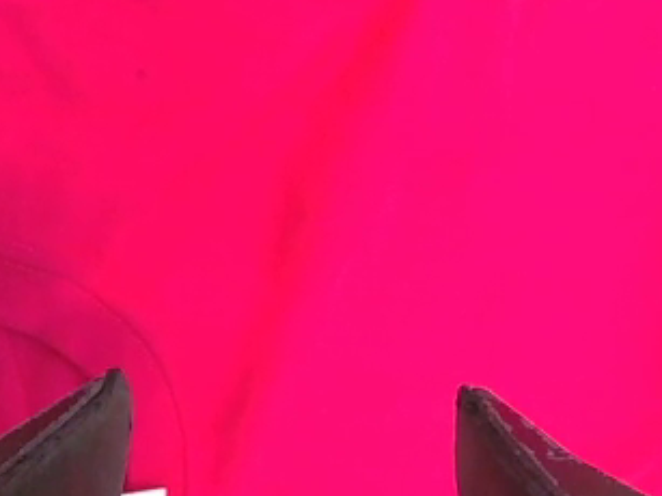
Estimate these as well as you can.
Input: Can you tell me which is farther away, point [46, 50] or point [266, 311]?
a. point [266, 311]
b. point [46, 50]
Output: a
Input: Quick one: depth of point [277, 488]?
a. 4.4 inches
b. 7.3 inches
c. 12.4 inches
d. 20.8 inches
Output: c
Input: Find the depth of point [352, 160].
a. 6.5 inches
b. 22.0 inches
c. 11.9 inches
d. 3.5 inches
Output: c
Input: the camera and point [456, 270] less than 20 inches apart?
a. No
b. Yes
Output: b
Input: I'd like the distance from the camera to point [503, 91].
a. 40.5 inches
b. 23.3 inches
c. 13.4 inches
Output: c
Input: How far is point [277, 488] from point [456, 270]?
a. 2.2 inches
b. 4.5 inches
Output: b
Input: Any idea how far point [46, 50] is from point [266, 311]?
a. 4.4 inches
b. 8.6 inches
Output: a
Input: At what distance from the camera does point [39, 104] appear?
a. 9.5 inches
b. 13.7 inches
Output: a
